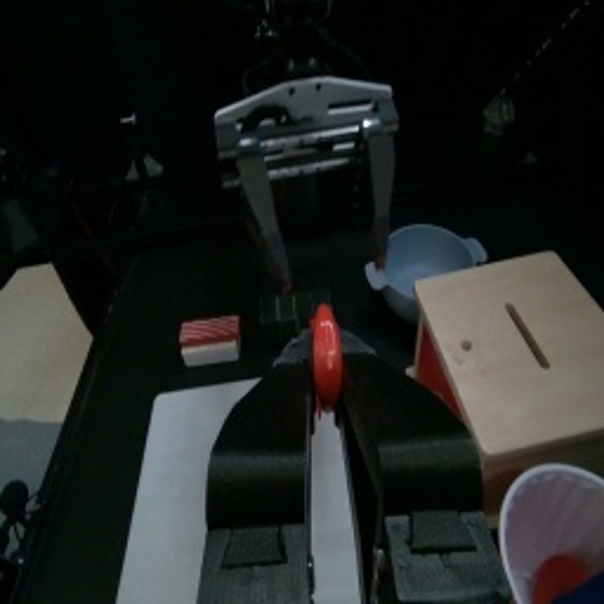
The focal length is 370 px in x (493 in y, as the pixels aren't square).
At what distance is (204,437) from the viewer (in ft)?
1.40

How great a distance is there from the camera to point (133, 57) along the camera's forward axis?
2.010 feet

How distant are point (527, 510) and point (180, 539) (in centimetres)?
30.4

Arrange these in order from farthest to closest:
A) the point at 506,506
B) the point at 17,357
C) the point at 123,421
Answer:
the point at 17,357 → the point at 123,421 → the point at 506,506

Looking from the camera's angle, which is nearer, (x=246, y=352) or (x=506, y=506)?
(x=506, y=506)

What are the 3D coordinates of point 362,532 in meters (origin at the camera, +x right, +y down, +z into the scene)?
(0.016, 0.048, 0.103)

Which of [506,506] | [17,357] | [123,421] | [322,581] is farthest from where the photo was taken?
[17,357]

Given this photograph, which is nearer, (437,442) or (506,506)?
(437,442)

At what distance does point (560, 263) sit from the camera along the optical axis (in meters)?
0.37

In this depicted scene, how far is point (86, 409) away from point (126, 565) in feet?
0.59

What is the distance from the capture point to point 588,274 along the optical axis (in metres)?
0.53

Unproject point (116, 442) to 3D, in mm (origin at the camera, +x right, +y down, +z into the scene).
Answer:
(-220, 125, 432)

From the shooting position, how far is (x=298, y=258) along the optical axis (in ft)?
2.02

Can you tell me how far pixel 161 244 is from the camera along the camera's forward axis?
677 millimetres

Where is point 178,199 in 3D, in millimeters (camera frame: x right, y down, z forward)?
(-252, -151, 740)

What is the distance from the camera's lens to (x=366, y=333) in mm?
498

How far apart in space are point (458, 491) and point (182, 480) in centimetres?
38.1

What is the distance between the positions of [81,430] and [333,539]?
318mm

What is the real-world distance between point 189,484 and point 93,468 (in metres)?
0.12

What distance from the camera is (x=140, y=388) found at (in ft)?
1.57

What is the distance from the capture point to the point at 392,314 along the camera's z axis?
0.51 m

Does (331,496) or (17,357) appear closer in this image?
(331,496)
